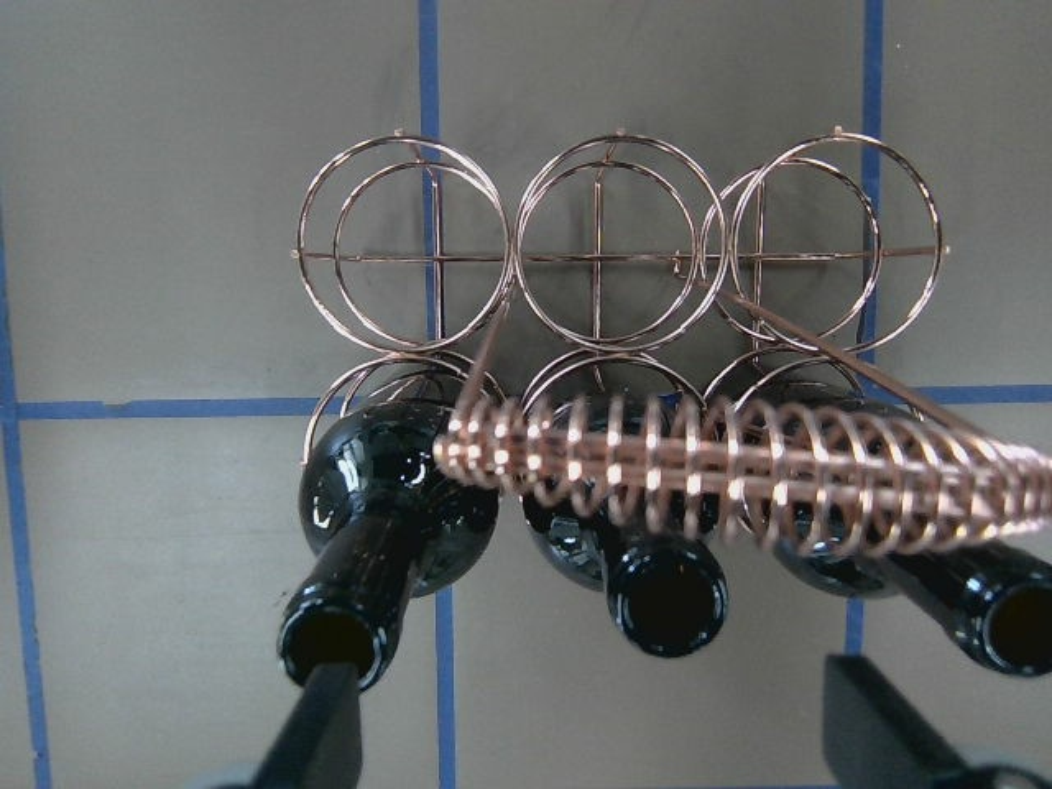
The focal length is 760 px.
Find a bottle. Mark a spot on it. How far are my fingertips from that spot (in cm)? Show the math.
Where the fingertips would meet: pixel (585, 669), depth ≈ 16.0 cm
Bottle: pixel (400, 558), depth ≈ 20.6 cm
Forward = object depth - fingertip depth = 20.6 - 16.0 = 4.6 cm
Right of the fingertips ≈ -4.7 cm
Down from the fingertips ≈ -1.3 cm
Distance = √(forward² + right² + down²) = √(4.6² + (-4.7)² + (-1.3)²) = 6.7 cm
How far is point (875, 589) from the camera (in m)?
0.272
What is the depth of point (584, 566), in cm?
26.4
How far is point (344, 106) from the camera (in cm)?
40.8
